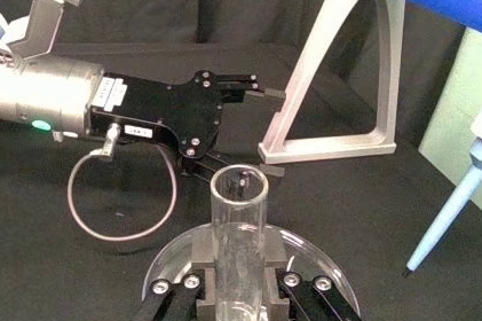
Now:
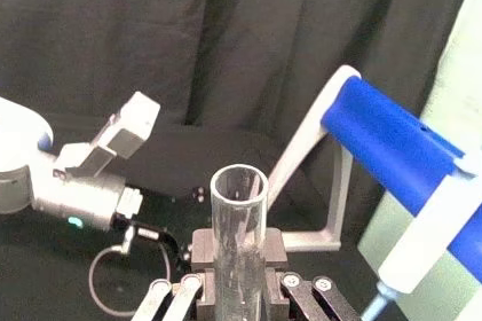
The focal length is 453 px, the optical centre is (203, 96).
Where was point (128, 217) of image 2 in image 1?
[108, 110]
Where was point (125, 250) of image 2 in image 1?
[107, 152]
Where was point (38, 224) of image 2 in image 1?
[19, 151]
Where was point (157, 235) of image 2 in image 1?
[151, 132]
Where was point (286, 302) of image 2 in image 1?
on the gripper
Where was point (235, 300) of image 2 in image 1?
moved
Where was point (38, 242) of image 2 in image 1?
[18, 170]
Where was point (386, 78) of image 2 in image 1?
out of view
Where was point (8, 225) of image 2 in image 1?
out of view
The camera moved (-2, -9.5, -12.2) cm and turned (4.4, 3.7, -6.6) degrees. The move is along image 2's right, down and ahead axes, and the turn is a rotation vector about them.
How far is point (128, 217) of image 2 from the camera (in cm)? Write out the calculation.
In image 1: (108, 110)
Lens distortion: small
With the camera's turn undone = (108, 110) rotated by (-4.4, -3.7, 6.6) degrees = (74, 132)
Shift in y = 132 - 217 = -85 px
Pixels from centre = 132 - 96 = 36 px
Depth = (focal length * move down - pixels from centre * move ahead) / shift = (453 * (-9.5) - 36 * (-12.2)) / (-85) = (-4303.5 - (-439.2)) / (-85) = -3864.3 / (-85) = 45.5 cm
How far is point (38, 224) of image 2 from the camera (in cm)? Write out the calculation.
In image 1: (19, 151)
Lens distortion: small
With the camera's turn undone = (19, 151) rotated by (-4.4, -3.7, 6.6) degrees = (-26, 165)
Shift in x = -26 - 38 = -64 px
Pixels from centre = -26 - 203 = -229 px
Depth = (focal length * move right - pixels from centre * move ahead) / shift = (453 * (-2) - (-229) * (-12.2)) / (-64) = (-906 - 2793.8) / (-64) = -3699.8 / (-64) = 57.8 cm
